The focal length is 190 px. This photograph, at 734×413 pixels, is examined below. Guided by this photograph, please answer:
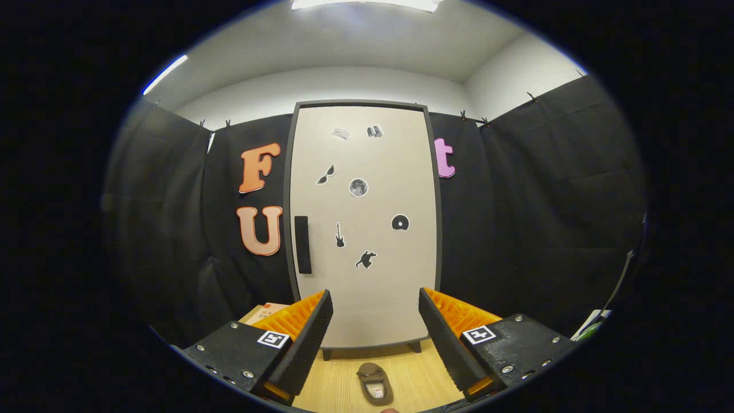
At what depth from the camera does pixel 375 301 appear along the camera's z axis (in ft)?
1.171

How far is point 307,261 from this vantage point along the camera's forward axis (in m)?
0.332

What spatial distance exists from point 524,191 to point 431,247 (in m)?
0.845

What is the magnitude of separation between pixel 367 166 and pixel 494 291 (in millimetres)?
1184

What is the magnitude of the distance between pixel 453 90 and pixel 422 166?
5.363 ft

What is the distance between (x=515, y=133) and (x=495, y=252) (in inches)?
33.03

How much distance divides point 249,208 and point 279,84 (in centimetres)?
117.9

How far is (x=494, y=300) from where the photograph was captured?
0.903 meters

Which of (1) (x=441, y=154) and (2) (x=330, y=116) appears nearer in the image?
(2) (x=330, y=116)

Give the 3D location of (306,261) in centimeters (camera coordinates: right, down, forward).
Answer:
(-12.3, 10.4, 33.2)

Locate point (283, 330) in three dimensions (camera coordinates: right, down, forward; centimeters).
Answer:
(-5.1, 7.8, 8.0)

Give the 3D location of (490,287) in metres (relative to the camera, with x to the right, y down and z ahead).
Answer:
(0.773, 0.550, 0.957)

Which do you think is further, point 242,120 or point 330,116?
point 242,120

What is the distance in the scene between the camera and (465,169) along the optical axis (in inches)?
42.27

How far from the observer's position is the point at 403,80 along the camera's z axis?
1.208 meters

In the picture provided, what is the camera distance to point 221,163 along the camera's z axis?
81.9cm

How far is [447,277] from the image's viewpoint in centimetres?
107.0

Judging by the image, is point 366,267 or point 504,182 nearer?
point 366,267

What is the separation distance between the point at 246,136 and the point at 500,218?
1.617m

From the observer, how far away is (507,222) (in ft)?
2.930

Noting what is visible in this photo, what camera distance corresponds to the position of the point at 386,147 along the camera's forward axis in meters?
0.369
